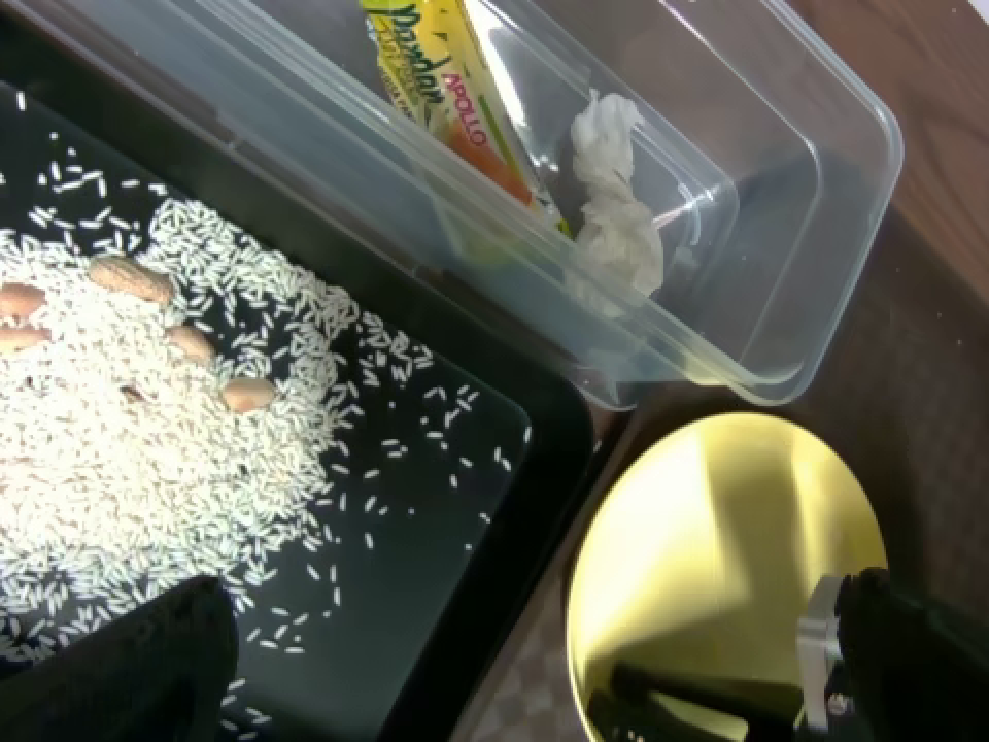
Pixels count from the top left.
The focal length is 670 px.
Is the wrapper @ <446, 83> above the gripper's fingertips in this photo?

yes

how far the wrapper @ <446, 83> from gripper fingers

246mm

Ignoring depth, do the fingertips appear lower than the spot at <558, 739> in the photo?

no

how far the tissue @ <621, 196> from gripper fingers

230mm

